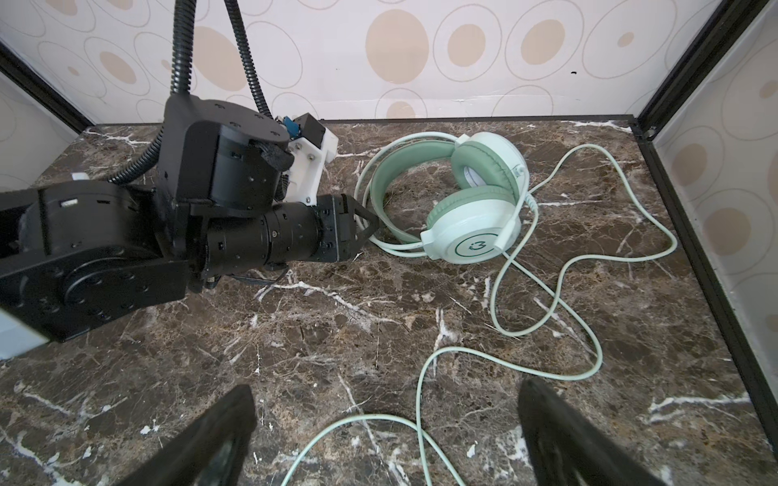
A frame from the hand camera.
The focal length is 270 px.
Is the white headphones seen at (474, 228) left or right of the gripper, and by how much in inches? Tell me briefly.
About 3.7in to the right, I think.
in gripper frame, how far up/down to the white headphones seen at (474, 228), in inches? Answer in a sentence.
It's 1.3in down.
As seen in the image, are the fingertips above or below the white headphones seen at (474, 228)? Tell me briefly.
In the image, the fingertips are below the white headphones seen at (474, 228).
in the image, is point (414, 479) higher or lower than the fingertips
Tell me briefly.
In the image, point (414, 479) appears lower than the fingertips.
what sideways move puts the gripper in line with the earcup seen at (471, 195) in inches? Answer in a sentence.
I'd say 3.5in to the right.
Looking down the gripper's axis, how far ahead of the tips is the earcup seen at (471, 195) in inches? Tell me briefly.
Close to 8.2in.
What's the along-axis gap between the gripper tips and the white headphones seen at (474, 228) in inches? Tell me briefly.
7.8in.
